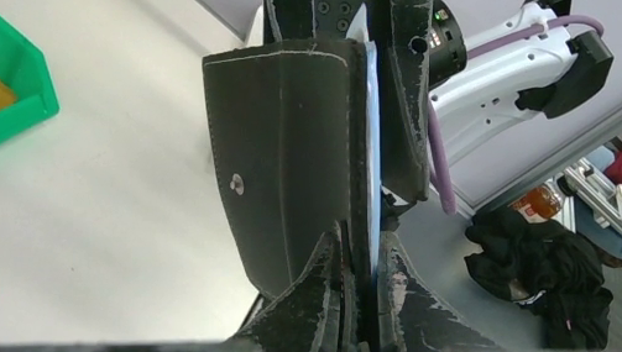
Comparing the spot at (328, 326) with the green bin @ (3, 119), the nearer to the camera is the spot at (328, 326).
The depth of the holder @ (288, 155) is 160 mm.
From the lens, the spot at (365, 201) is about 128 mm away.
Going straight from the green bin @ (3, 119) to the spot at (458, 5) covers 616 mm.
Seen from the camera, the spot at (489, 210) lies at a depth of 954 mm.
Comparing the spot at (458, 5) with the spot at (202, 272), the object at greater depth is the spot at (458, 5).
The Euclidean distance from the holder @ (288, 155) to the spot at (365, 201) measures 39 mm.
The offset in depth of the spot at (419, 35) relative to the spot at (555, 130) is -620 mm.
